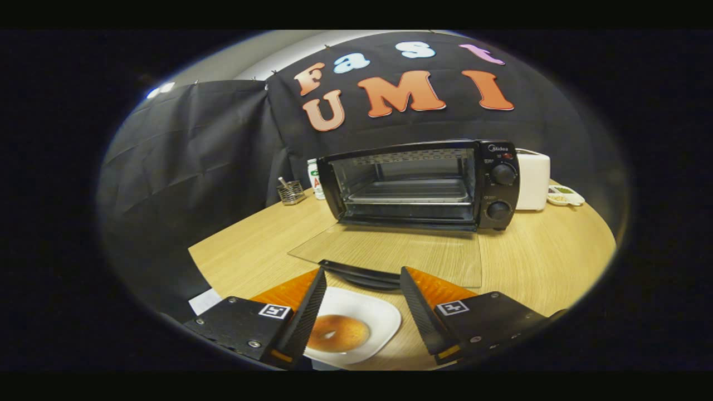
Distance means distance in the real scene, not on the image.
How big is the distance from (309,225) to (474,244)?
0.414 m

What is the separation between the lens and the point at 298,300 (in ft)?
0.301

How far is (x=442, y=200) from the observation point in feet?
0.914

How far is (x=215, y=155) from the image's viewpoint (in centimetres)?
77.0

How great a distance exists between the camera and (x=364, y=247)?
33.1 cm

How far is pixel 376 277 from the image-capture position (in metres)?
0.208

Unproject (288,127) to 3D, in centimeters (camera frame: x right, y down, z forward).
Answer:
(-51.8, -65.2, 109.4)

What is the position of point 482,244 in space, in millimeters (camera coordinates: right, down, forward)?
(197, 69, 247)

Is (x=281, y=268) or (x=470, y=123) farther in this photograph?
(x=470, y=123)

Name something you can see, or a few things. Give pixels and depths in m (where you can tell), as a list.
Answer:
- white plate [365, 314]: 0.174 m
- black toaster oven [423, 184]: 0.416 m
- brown bagel [338, 333]
- white bottle [316, 178]
- wooden table [546, 261]
- wire holder [291, 192]

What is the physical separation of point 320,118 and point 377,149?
2.861ft

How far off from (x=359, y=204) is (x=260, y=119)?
3.891ft

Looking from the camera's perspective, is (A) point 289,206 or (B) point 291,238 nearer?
(B) point 291,238

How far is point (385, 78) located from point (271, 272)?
961 mm

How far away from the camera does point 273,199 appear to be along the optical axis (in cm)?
123.5

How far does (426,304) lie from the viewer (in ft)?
0.275

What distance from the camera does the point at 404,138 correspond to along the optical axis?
0.800 meters

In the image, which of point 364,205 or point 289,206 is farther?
point 289,206
